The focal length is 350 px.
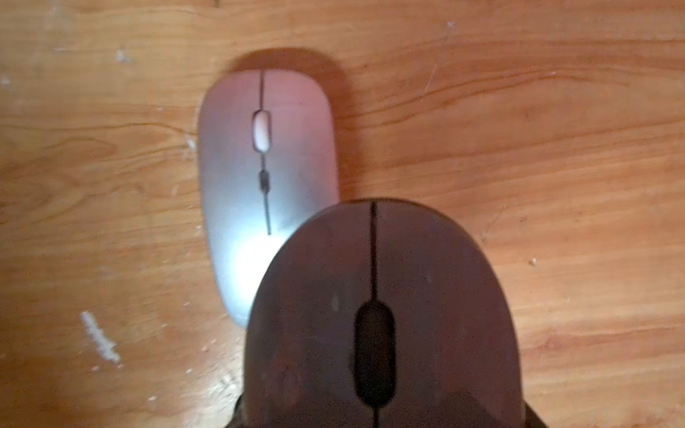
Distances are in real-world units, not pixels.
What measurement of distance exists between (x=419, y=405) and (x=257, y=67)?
0.143m

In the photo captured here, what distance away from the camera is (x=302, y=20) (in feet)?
0.501

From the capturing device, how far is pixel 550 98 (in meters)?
0.147

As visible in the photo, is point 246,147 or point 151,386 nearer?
point 246,147

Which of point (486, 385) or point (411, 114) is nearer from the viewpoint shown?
point (486, 385)

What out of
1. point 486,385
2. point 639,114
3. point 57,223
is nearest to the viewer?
point 486,385

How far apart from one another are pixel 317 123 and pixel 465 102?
6.6 centimetres

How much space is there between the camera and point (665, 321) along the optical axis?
0.160 m

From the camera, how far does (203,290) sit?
18.2 centimetres

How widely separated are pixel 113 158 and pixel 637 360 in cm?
27.5

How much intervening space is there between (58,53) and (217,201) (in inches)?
3.63

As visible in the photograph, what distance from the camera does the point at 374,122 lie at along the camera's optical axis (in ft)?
0.516

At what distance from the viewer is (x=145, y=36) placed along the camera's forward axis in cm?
16.1

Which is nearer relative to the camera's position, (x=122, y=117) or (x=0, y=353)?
(x=122, y=117)

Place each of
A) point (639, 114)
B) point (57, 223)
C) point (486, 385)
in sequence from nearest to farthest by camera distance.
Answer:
point (486, 385) < point (639, 114) < point (57, 223)

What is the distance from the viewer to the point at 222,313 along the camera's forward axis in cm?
18.3

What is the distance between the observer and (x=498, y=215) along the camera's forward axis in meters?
0.159

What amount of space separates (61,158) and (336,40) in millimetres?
133

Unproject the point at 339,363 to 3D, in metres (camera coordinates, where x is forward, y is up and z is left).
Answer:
(0.063, -0.025, 0.000)

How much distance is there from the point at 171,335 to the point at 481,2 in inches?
8.11

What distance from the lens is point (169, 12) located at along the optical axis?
6.24 inches

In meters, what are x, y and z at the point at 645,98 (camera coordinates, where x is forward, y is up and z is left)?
(0.143, 0.049, -0.138)

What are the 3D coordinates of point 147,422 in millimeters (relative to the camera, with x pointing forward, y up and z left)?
(199, -103, 101)
